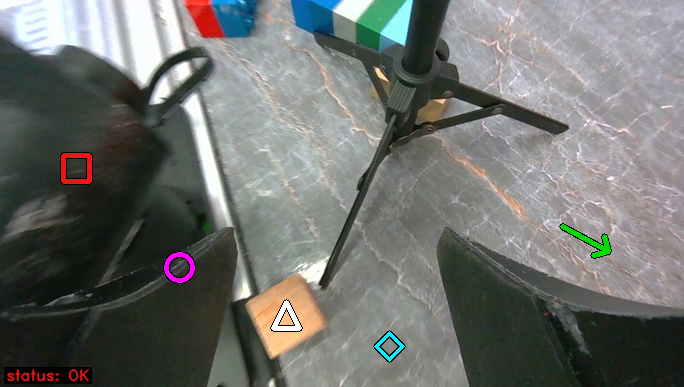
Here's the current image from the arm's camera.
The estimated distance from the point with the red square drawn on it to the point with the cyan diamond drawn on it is 6.5 inches.
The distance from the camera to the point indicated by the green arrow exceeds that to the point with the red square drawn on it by 4.3 inches.
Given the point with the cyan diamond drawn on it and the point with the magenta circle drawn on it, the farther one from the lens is the point with the cyan diamond drawn on it.
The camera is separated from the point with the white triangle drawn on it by 6.7 inches.
